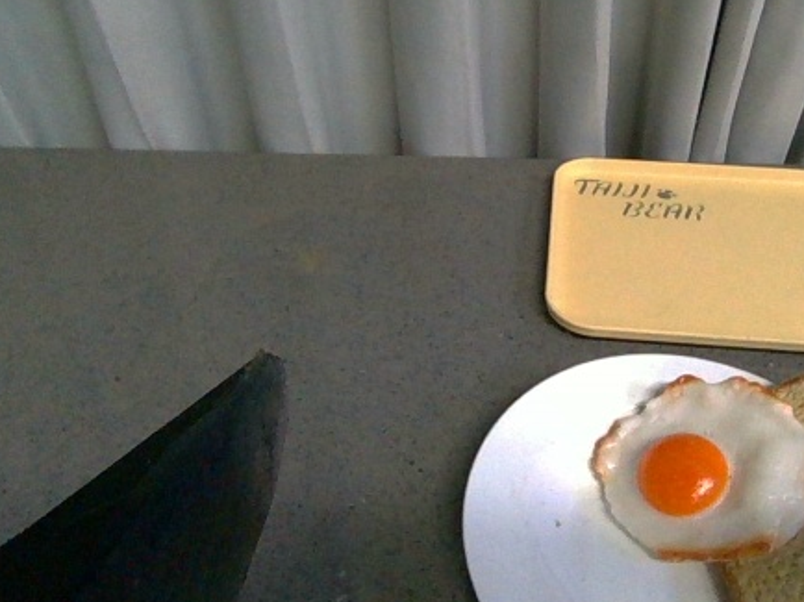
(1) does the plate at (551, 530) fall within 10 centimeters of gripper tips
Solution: nope
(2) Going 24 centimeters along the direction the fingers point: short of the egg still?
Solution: nope
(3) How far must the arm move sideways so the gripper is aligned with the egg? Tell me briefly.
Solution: For the egg: 8 centimeters right.
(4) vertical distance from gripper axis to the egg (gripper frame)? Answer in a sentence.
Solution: It's 19 centimeters down.
